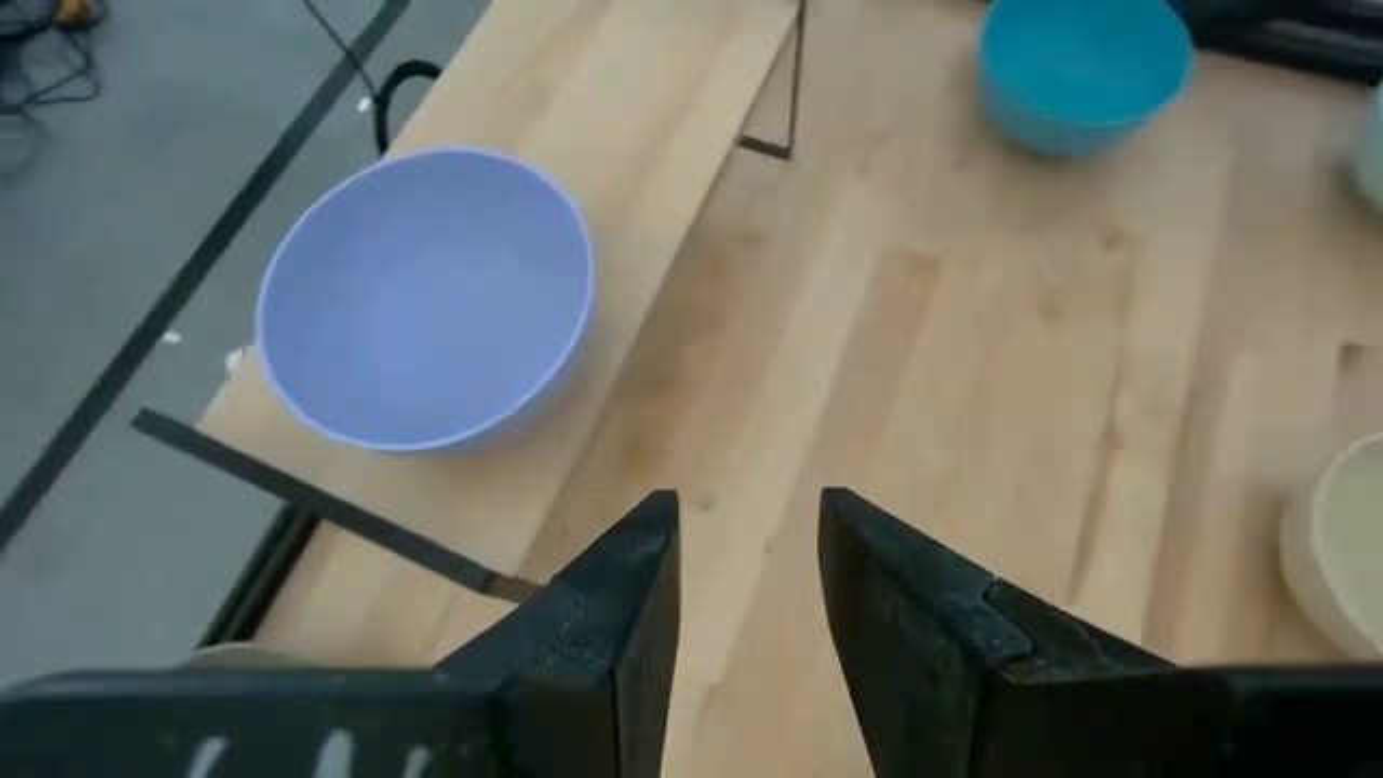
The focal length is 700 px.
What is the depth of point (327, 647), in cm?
46.6
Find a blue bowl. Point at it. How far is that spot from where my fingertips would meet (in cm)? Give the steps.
Where the fingertips would meet: pixel (762, 518), depth: about 11.0 cm
Blue bowl: pixel (1083, 57), depth: about 55.8 cm
Ahead = object depth - fingertip depth = 55.8 - 11.0 = 44.8 cm
Right of the fingertips: about 30.1 cm
Down from the fingertips: about -29.2 cm
Distance = sqrt(ahead^2 + right^2 + down^2) = sqrt(44.8^2 + 30.1^2 + (-29.2)^2) = 61.4 cm
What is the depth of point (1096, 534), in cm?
46.4
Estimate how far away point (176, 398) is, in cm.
148.2
